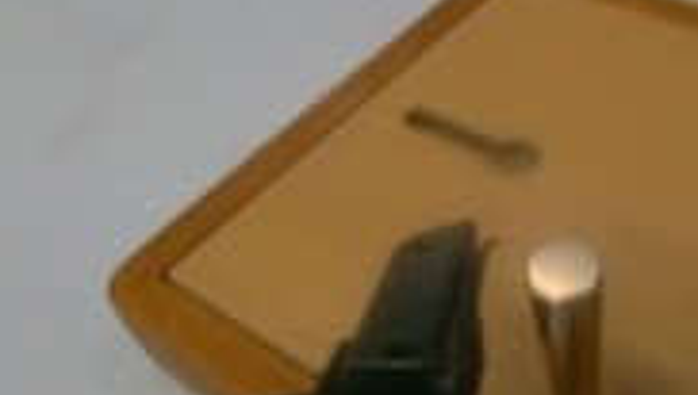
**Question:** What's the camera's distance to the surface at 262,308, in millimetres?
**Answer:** 139mm or so.

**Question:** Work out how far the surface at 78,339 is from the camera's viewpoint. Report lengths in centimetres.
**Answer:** The camera is 17.3cm from the surface at 78,339.

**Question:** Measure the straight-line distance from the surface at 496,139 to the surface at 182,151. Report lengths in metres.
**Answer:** Estimated: 0.082m.

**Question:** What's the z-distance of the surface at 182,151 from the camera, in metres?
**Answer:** It's about 0.205m away.

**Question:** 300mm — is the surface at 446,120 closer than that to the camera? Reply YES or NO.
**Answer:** YES

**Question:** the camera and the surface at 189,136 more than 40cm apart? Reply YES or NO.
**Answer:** NO

